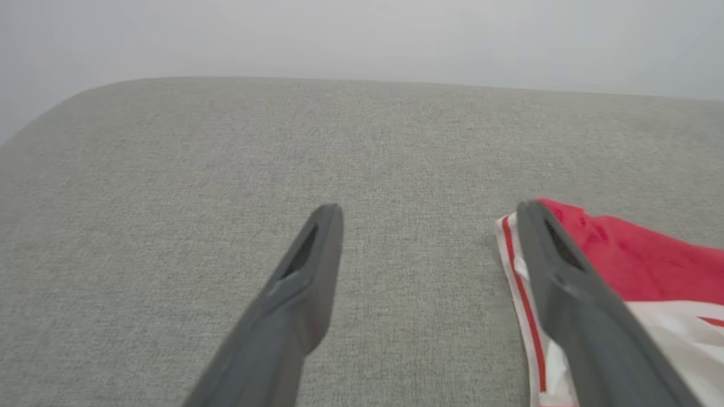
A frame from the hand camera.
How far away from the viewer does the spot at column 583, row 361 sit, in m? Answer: Around 0.070 m.
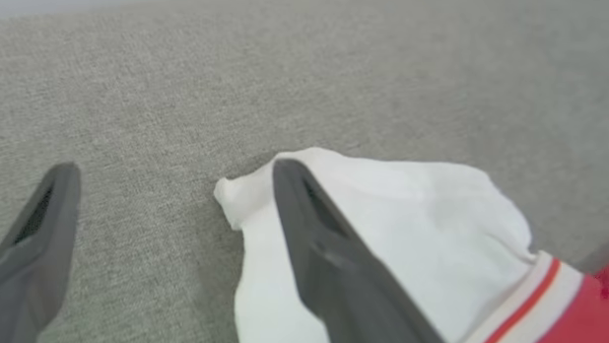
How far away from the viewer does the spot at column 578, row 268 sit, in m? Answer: Around 0.293 m.
